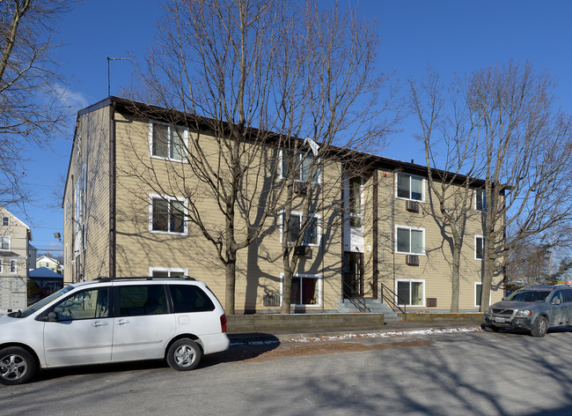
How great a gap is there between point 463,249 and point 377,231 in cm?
673

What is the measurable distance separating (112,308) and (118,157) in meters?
9.86

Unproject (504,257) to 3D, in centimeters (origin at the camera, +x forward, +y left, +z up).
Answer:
(2788, -1181, -269)

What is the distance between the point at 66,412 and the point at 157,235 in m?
11.8

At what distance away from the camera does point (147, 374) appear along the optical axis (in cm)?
932

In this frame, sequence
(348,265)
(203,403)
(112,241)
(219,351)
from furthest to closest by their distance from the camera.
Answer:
1. (348,265)
2. (112,241)
3. (219,351)
4. (203,403)

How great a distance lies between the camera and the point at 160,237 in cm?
1836

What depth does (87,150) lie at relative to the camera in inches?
901

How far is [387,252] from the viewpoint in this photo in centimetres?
2522

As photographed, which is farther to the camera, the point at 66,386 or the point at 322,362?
the point at 322,362

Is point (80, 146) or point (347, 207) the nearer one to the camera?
point (347, 207)

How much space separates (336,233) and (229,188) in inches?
233

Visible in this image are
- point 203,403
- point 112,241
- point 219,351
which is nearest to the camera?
point 203,403

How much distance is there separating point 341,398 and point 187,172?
1303 cm

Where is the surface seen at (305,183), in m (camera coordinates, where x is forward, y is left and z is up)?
(18.16, -0.70, 0.85)

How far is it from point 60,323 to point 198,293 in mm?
2462

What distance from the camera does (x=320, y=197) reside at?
22312 mm

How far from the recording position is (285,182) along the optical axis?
698 inches

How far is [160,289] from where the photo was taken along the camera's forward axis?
9.58m

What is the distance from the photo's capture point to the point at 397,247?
2562 centimetres

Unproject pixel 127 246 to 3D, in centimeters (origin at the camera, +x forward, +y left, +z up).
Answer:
(1772, 545, -131)

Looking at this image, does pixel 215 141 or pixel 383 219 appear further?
pixel 383 219

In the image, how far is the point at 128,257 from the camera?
58.0 ft
